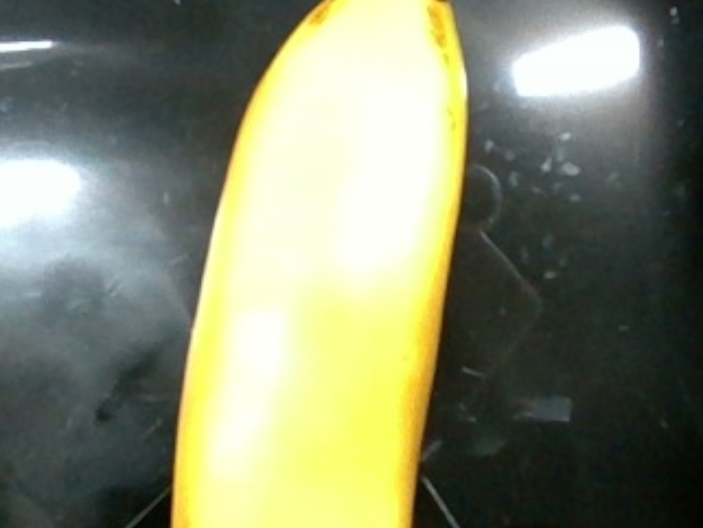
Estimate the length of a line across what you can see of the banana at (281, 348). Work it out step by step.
True size ≈ 3.5 cm
Opposite edges: (192, 341), (434, 361)
Size in the image = √((434 - 192)² + (361 - 341)²) = 243 px
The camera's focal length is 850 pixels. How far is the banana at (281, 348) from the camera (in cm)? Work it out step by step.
Distance = focal length · true size / size in the image = 850 · 3.5 / 243 = 12.2 cm
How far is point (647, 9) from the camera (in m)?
0.151
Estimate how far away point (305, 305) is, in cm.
11.7
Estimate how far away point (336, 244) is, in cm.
11.7
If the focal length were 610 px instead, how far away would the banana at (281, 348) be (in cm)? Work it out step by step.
Distance = focal length · true size / size in the image = 610 · 3.5 / 243 = 8.8 cm
